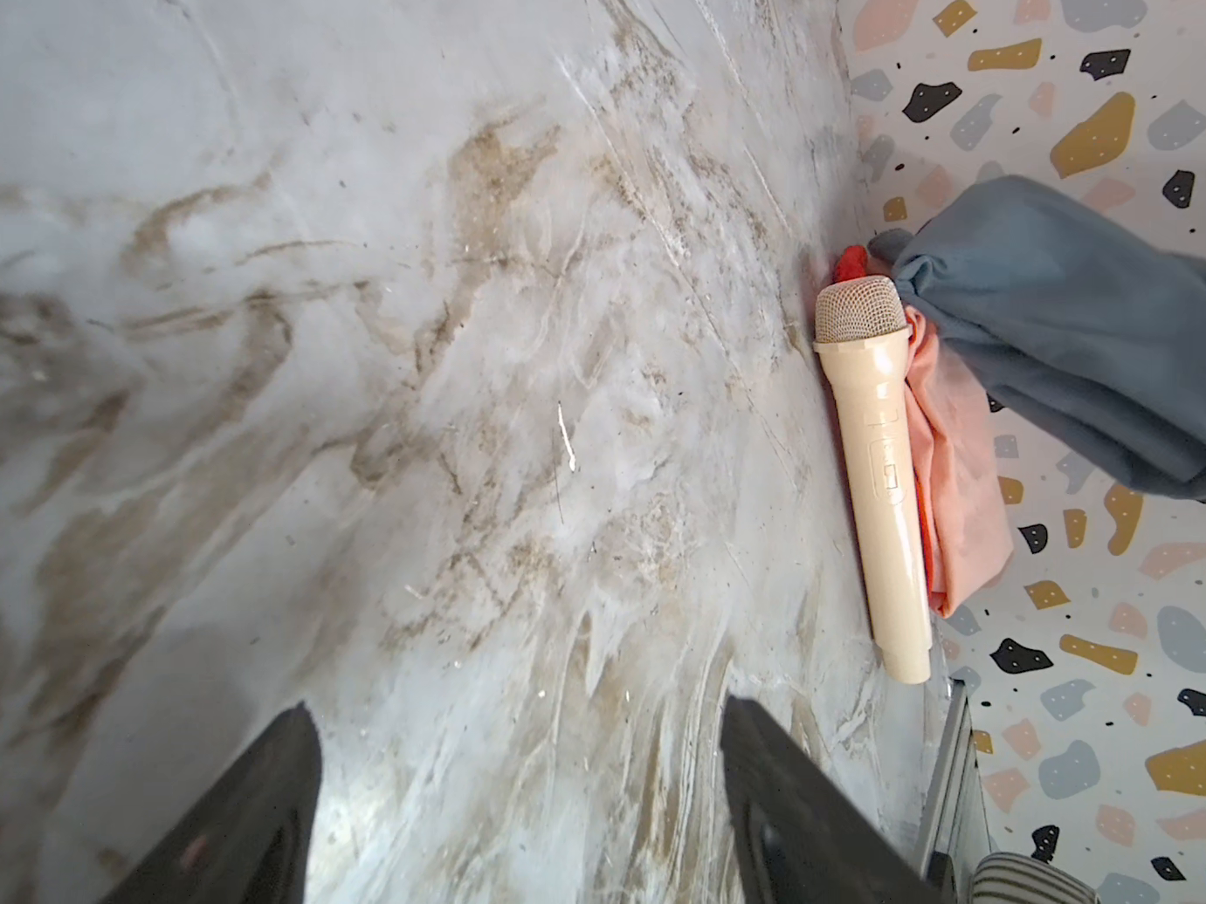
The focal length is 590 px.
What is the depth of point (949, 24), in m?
0.533
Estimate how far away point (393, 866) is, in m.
0.116
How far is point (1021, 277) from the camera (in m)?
0.376
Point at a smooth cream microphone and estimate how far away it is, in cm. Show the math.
Position in the image: (857, 309)
Edge pixels: (850, 280), (929, 672)
Span in pixels = √((929 − 850)² + (672 − 280)²) = 400 px
Actual span ≈ 22.7 cm
Depth = focal length × actual span ÷ span in pixels = 590 × 22.7 ÷ 400 = 33.5 cm
